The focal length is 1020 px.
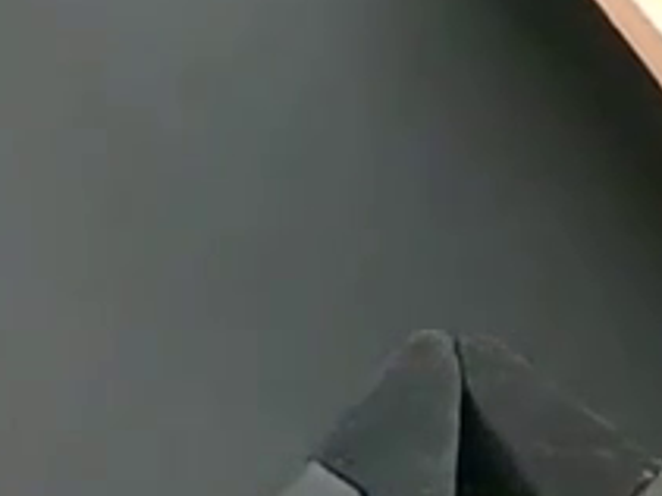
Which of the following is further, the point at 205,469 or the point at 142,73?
the point at 142,73

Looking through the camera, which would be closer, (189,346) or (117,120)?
(189,346)

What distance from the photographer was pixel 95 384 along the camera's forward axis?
0.234 meters

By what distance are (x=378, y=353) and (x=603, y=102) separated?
0.406ft

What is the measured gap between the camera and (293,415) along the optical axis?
240mm

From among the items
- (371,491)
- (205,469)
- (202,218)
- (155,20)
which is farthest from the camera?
(155,20)

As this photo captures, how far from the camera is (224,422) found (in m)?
0.235

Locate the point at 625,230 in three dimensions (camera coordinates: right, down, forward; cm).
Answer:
(8.5, -0.5, 29.1)

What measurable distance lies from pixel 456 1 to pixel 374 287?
0.118 meters

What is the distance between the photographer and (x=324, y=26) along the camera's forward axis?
0.314 meters

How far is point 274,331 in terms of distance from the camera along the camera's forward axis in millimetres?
251

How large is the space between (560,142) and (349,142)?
6.6cm

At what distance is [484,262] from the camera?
0.905ft

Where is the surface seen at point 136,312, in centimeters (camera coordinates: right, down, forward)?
(-4.6, 1.5, 24.7)

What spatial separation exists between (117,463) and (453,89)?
0.498 feet

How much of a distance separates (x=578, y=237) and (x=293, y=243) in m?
0.082

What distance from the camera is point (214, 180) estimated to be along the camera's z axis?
0.895 feet

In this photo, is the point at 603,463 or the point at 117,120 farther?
the point at 117,120

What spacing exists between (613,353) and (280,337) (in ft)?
0.287

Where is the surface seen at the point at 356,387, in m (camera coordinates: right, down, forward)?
(0.006, 0.033, 0.247)

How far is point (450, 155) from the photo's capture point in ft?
0.967

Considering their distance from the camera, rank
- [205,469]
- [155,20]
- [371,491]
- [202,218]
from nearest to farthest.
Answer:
[371,491] → [205,469] → [202,218] → [155,20]

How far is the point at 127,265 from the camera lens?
9.98 inches
